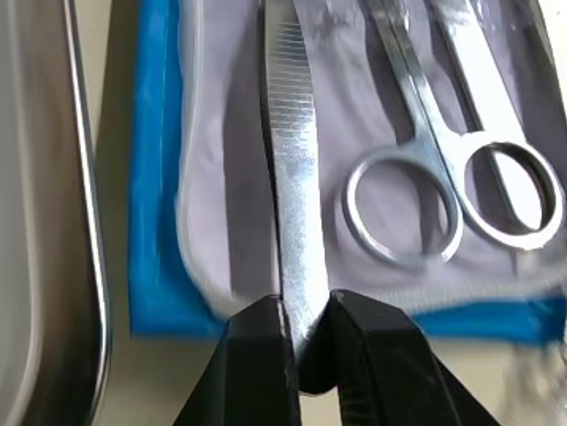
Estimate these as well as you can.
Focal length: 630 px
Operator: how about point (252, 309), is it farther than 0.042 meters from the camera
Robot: Yes.
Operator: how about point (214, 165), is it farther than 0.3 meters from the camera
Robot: No.
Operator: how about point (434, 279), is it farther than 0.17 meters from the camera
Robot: No.
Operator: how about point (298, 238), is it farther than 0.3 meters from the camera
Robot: No.
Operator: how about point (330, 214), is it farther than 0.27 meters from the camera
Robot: No.
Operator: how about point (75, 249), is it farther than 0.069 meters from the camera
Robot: Yes.
